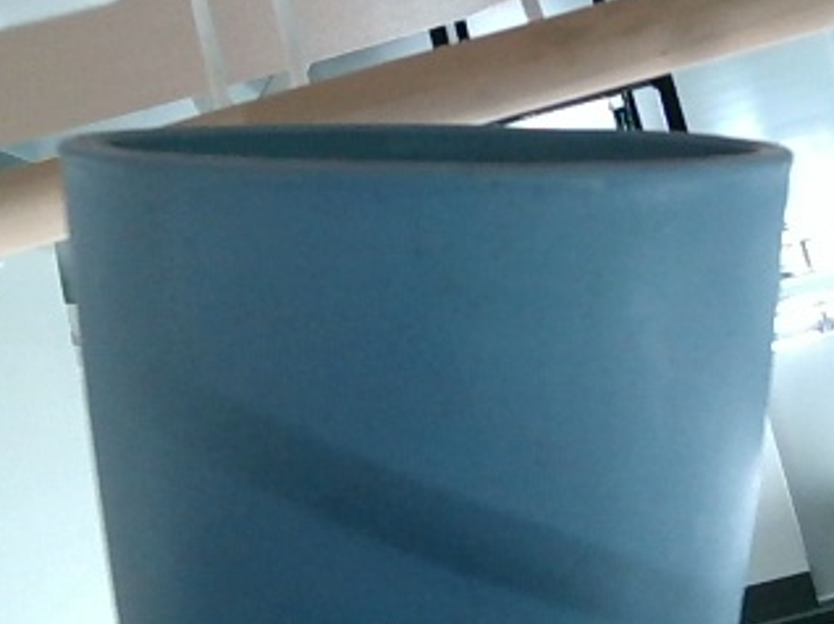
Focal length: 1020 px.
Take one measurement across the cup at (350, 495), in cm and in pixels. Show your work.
Physical size ≈ 6.3 cm
Endpoints: (100, 495), (754, 495)
Apparent size = 754 - 100 = 654 px
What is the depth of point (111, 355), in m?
0.089
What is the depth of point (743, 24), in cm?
15.5
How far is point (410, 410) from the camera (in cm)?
8.1
